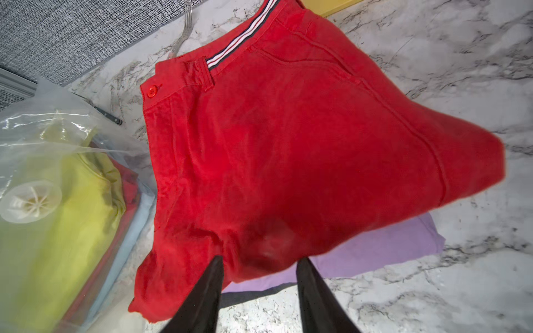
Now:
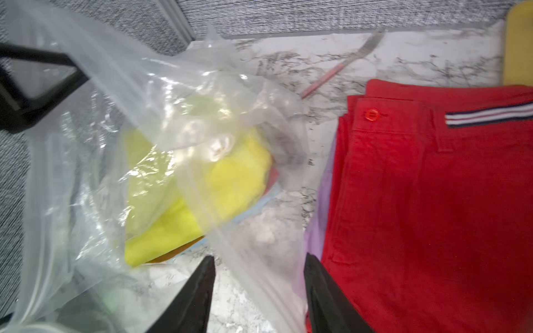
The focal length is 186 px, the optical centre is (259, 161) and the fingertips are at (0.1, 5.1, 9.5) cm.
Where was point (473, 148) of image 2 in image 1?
[227, 76]
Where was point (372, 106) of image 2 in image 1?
[150, 85]
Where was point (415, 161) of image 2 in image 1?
[188, 108]
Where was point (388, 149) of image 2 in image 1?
[170, 110]
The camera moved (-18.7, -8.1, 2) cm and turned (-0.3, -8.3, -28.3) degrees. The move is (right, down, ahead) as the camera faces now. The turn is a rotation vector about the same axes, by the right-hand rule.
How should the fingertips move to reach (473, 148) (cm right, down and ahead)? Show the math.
Same point in image 1: (227, 76)
Lens distortion: small
Without the rotation = (227, 76) rotated by (0.3, 8.3, 28.3) degrees = (297, 76)
Disparity in x = 297 - 473 = -176 px
Pixels from centre = 297 - 259 = 38 px
Depth = (focal length · move right - pixels from centre · move ahead) / disparity = (186 · (-18.7) - 38 · 2) / (-176) = (-3478.2 - 76) / (-176) = -3554.2 / (-176) = 20.2 cm
Right of the camera = (x - centre x) · depth / focal length = (473 - 259) · 20.2 / 186 = 23.2 cm
Down from the camera = (y - centre y) · depth / focal length = (148 - 161) · 20.2 / 186 = -1.4 cm
From the fingertips = (right, down, depth) - fingertips = (23.2, -1.4, 20.2) - (0.1, 5.1, 9.5) = (23.1, -6.5, 10.7) cm
Is that point where the fingertips would close? no
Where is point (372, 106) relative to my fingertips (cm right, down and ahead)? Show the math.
Same point in image 1: (150, 85)
Lens distortion: small
Without the rotation = (150, 85) rotated by (0.3, 8.3, 28.3) degrees = (228, 54)
Disparity in x = 228 - 372 = -144 px
Pixels from centre = 228 - 259 = -31 px
Depth = (focal length · move right - pixels from centre · move ahead) / disparity = (186 · (-18.7) - (-31) · 2) / (-144) = (-3478.2 - (-62)) / (-144) = -3416.2 / (-144) = 23.7 cm
Right of the camera ≈ 14.3 cm
Down from the camera ≈ -6.5 cm
From the fingertips = (right, down, depth) - fingertips = (14.3, -6.5, 23.7) - (0.1, 5.1, 9.5) = (14.2, -11.6, 14.2) cm
Is that point where the fingertips would close? no
